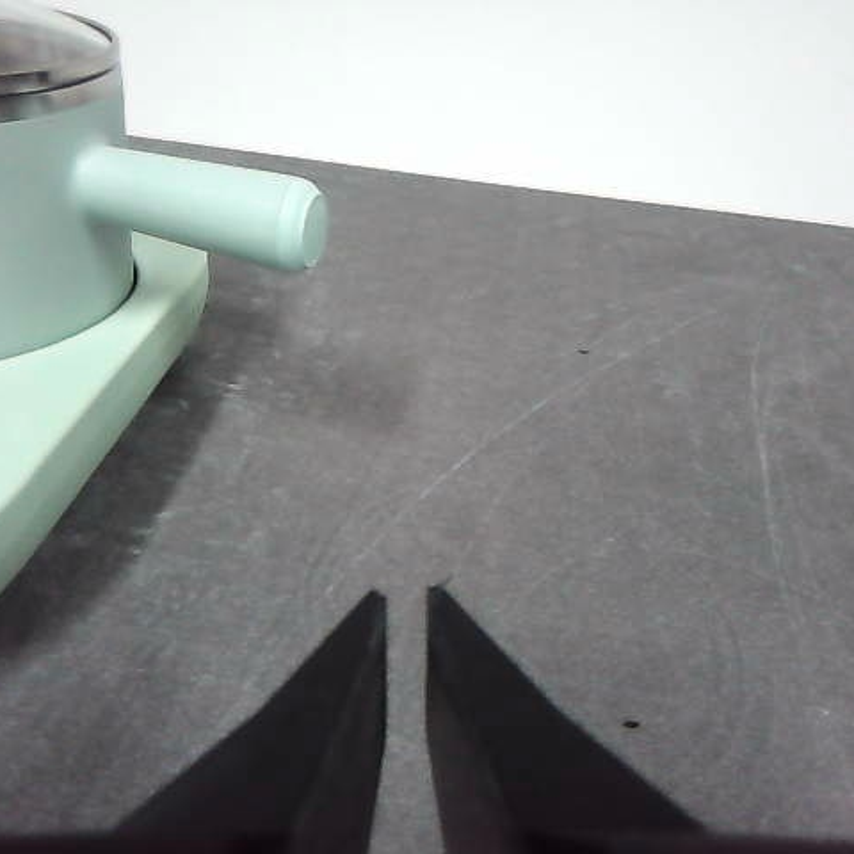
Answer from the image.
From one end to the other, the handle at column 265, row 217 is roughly 8.7 centimetres.
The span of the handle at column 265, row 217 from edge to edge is 2.7 centimetres.
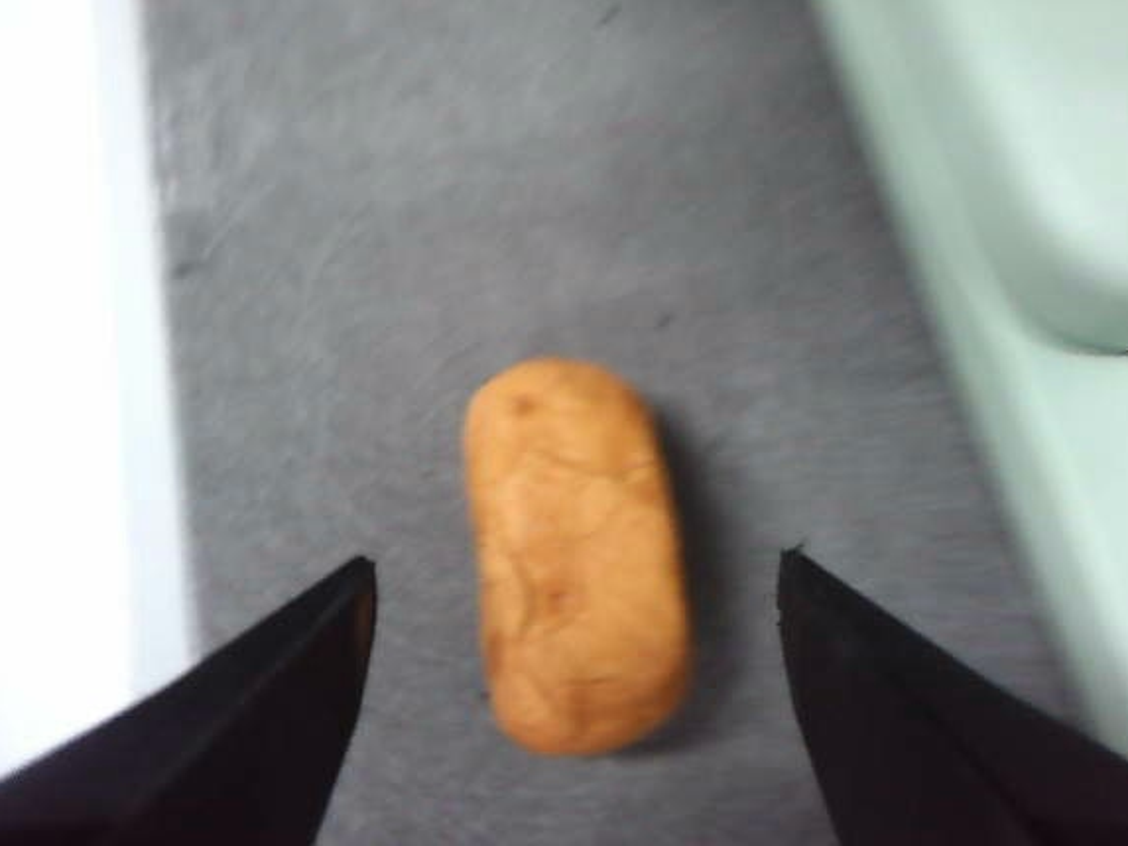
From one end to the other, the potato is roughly 9.0 centimetres.
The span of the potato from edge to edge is 4.6 centimetres.
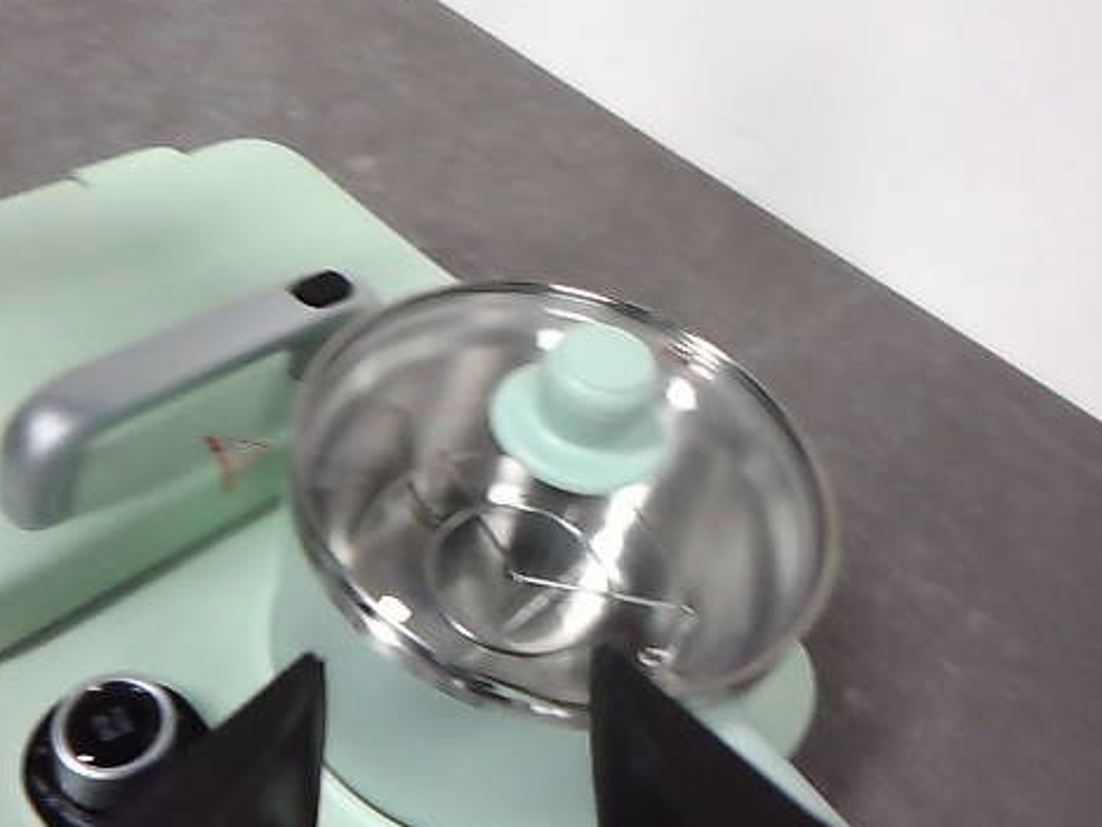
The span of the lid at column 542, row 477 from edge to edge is 15.4 centimetres.
